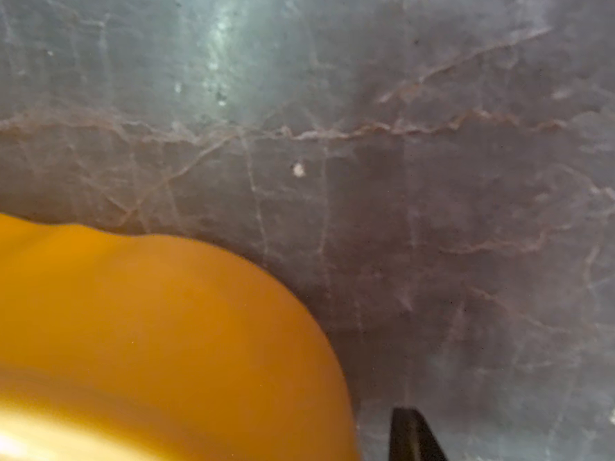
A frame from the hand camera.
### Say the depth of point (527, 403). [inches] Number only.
4.5

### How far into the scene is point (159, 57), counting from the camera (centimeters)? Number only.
9.4

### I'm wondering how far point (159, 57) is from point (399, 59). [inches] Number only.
1.9

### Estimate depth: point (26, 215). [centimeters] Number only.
10.7

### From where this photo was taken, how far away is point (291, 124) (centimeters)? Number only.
9.6

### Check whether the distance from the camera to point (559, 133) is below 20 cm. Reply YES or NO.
YES

